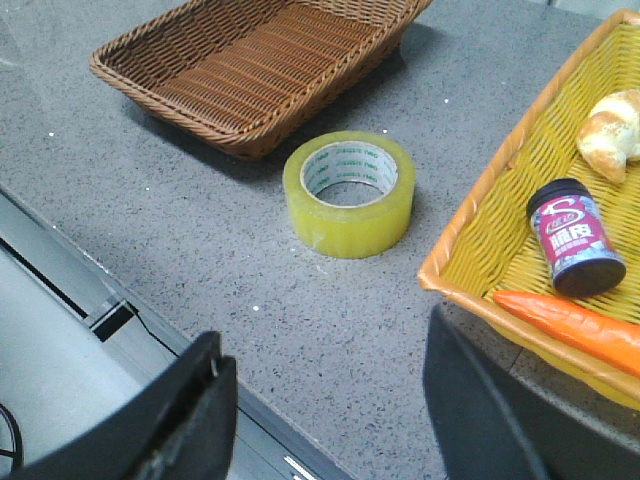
Q: If I nudge the carrot horizontally to increase its separation from the gripper, does it move right or left?
A: right
Q: To look directly at the yellow wicker basket at <485, 252>, should a person facing the camera head-on turn right or left?
A: left
Q: If the carrot were removed, would the number of items to the left of the gripper, from the camera's view, go down?
A: no
